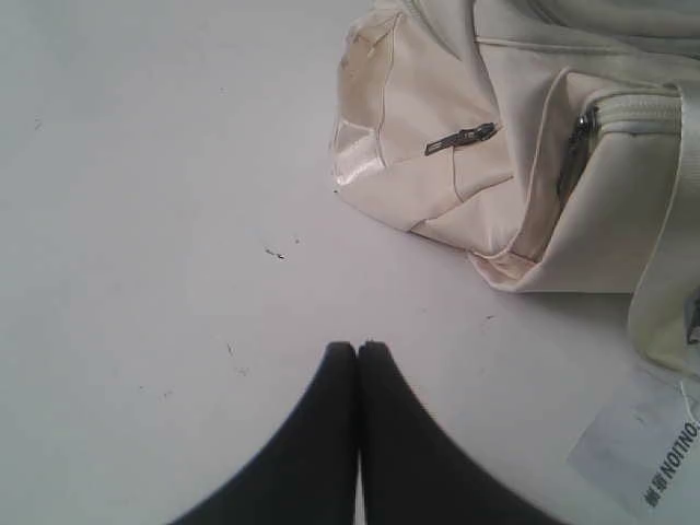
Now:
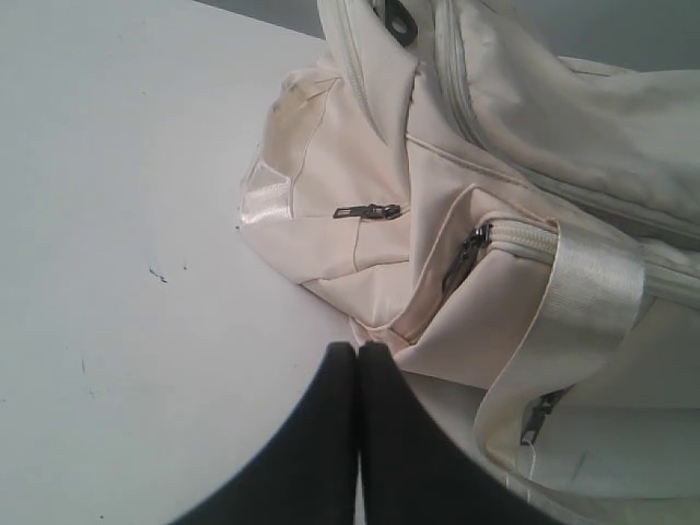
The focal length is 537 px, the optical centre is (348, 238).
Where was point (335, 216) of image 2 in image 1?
[426, 153]
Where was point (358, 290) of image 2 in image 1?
[467, 221]
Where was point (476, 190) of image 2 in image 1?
[570, 75]
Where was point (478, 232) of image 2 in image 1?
[583, 120]
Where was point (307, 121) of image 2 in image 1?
[379, 67]
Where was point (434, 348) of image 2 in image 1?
[563, 260]
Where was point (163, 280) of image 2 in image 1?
[280, 257]
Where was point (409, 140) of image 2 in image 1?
[481, 44]
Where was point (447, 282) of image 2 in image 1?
[562, 186]
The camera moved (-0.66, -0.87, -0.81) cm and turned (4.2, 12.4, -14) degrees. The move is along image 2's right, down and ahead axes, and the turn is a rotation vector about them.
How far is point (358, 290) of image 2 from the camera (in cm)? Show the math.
In image 1: (467, 221)
Lens distortion: small
Without the rotation = (467, 221) rotated by (-4.2, -12.4, 14) degrees = (346, 275)
Parallax in y = 275 − 290 = -15 px
Pixels from centre = 275 − 238 = 37 px
Depth = (focal length × move down − pixels from centre × move ahead) / parallax = (537 × (-0.87) − 37 × (-0.81)) / (-15) = (-467.19 − (-29.97)) / (-15) = -437.22 / (-15) = 29.1 cm
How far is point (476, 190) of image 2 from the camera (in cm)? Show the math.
In image 1: (570, 75)
Lens distortion: small
Without the rotation = (570, 75) rotated by (-4.2, -12.4, 14) degrees = (467, 166)
Parallax in y = 166 − 190 = -24 px
Pixels from centre = 166 − 238 = -72 px
Depth = (focal length × move down − pixels from centre × move ahead) / parallax = (537 × (-0.87) − (-72) × (-0.81)) / (-24) = (-467.19 − 58.32) / (-24) = -525.51 / (-24) = 21.9 cm
